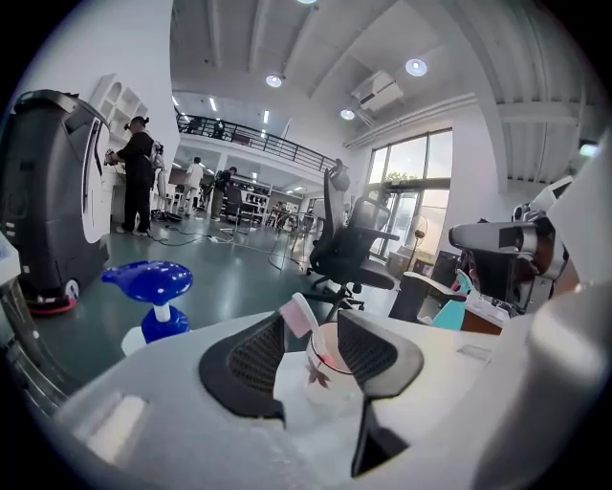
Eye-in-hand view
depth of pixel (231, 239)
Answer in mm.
2316 millimetres.
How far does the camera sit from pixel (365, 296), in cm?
157.8 centimetres.
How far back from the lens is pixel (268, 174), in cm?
568.0 centimetres.
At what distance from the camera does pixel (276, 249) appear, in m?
2.556 metres.
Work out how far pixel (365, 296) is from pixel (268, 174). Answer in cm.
588.6 centimetres.
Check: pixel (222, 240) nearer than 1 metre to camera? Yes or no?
No.
